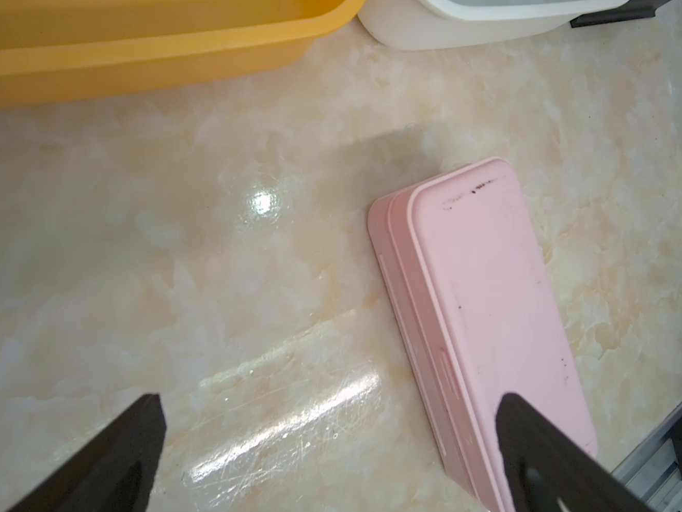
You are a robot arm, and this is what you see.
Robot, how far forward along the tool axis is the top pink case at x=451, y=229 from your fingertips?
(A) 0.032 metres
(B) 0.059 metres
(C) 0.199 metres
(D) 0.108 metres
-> (D) 0.108 metres
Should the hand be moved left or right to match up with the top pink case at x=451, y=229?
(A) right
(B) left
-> (A) right
